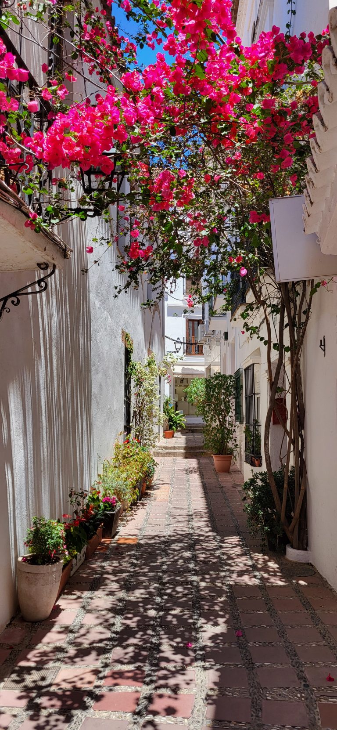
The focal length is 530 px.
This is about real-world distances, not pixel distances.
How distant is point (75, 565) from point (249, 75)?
4.46 m

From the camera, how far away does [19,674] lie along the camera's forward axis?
322 cm

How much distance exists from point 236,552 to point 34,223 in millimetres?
4327

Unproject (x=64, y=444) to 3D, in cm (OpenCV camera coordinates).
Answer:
(-106, 81, 546)

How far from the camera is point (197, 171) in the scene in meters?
5.32

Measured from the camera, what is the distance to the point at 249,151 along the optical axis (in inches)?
171

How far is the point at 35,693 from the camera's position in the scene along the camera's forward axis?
3018mm

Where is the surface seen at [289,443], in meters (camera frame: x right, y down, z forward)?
(1.29, 0.84, 5.68)

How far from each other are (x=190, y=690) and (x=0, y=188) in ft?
9.57

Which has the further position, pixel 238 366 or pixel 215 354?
pixel 215 354

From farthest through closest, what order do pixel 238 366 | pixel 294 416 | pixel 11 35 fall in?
pixel 238 366 → pixel 294 416 → pixel 11 35

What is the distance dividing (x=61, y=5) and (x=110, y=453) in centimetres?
571

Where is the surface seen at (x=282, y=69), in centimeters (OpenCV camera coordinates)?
(77, -200, 361)

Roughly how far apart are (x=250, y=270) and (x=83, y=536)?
3344 mm

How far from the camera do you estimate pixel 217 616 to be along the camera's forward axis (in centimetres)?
411

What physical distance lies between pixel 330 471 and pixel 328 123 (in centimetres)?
319

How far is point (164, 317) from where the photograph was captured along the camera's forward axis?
73.7 feet

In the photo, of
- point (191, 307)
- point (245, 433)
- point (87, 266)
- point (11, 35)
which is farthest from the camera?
point (245, 433)

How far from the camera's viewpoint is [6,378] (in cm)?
388

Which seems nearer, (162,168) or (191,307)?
(162,168)

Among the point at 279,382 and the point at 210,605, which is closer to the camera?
the point at 210,605

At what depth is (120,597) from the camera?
178 inches

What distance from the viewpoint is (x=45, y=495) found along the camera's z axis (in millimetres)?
4734
